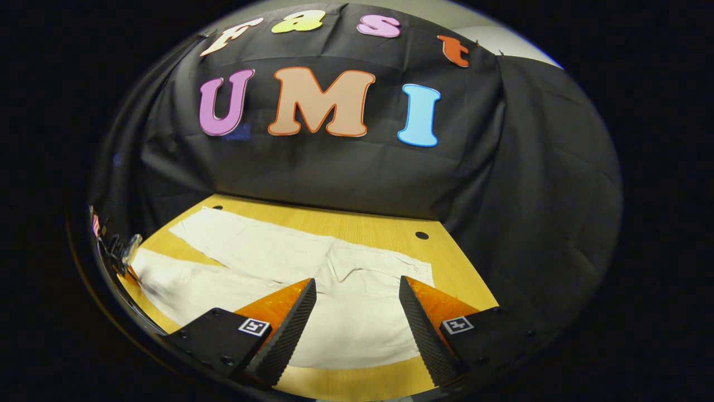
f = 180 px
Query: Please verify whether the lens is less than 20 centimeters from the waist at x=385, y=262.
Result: nope
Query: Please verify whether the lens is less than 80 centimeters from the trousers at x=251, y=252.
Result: yep
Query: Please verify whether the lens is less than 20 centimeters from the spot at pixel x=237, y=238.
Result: nope
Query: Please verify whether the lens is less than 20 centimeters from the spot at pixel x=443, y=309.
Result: yep
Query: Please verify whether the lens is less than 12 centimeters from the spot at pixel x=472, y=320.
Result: yep
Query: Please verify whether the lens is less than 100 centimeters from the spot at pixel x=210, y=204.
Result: yep
